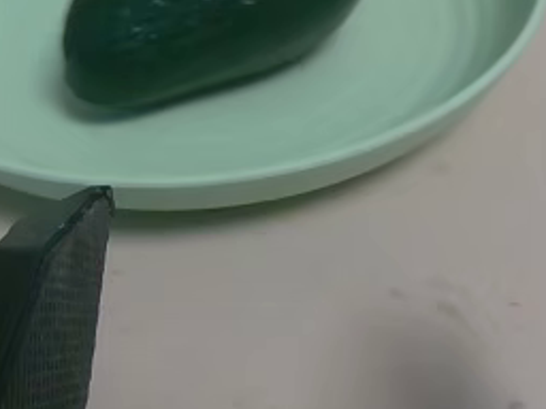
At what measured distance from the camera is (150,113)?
0.226 m

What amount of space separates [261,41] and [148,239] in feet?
0.190

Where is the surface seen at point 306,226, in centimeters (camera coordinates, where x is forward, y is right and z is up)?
(20.2, 0.8, -0.5)

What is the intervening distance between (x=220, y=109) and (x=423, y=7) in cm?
7.6

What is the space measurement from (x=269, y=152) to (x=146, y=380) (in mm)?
69

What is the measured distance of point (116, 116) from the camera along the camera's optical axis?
0.225m

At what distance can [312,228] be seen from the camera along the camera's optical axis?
7.95 inches

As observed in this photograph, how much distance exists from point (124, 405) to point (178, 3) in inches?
3.73

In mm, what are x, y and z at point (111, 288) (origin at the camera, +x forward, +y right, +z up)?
(191, -36, -19)

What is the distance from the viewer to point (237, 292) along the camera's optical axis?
190mm

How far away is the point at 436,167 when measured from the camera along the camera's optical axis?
217 millimetres

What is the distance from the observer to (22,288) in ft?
0.314

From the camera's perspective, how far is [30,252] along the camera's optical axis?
0.332 ft

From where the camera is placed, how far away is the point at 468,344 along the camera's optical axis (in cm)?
18.1

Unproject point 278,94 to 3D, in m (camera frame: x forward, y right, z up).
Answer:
(0.233, 0.002, 0.031)

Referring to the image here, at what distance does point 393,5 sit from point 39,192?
0.128 meters

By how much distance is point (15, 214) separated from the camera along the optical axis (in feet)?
0.673

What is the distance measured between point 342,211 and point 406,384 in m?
0.048
